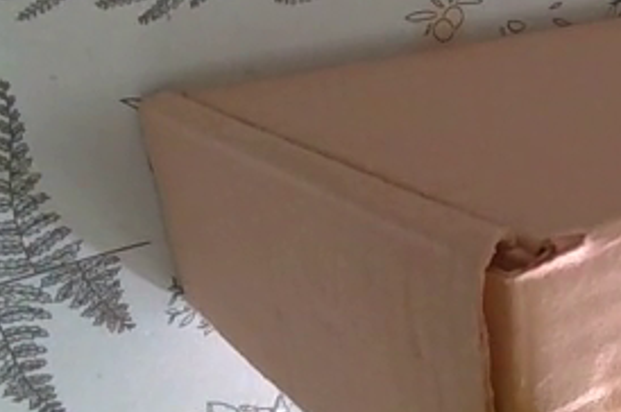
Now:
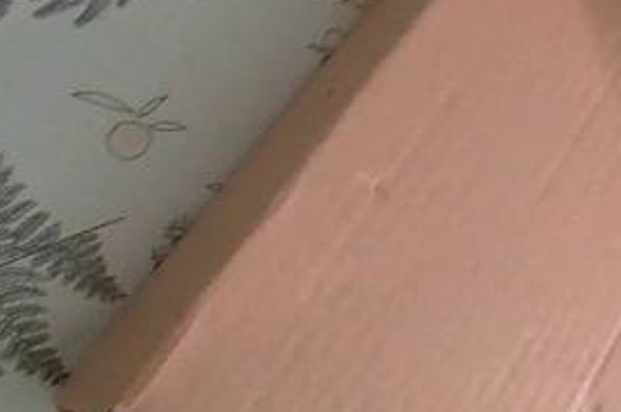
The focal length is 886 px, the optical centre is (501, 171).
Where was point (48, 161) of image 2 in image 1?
[81, 172]
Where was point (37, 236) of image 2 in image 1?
[53, 253]
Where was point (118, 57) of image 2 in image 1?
[179, 64]
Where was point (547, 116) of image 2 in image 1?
out of view
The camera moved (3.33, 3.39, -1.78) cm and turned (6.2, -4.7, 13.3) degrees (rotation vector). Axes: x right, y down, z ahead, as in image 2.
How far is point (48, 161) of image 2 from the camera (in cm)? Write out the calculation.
Same point in image 1: (81, 172)
Lens distortion: small
With the camera's turn undone = (81, 172) rotated by (-6.2, 4.7, -13.3) degrees = (184, 352)
Shift in y = 352 - 161 = 191 px
Pixels from centre = 352 - 171 = 181 px
Depth = (focal length · move down - pixels from centre · move ahead) / shift = (886 · 3.39 - 181 · (-1.78)) / 191 = (3003.54 - (-322.18)) / 191 = 3325.72 / 191 = 17.4 cm
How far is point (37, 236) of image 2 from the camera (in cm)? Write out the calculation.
Same point in image 1: (53, 253)
Lens distortion: small
With the camera's turn undone = (53, 253) rotated by (-6.2, 4.7, -13.3) degrees = (173, 437)
Shift in y = 437 - 236 = 201 px
Pixels from centre = 437 - 171 = 266 px
Depth = (focal length · move down - pixels from centre · move ahead) / shift = (886 · 3.39 - 266 · (-1.78)) / 201 = (3003.54 - (-473.48)) / 201 = 3477.02 / 201 = 17.3 cm
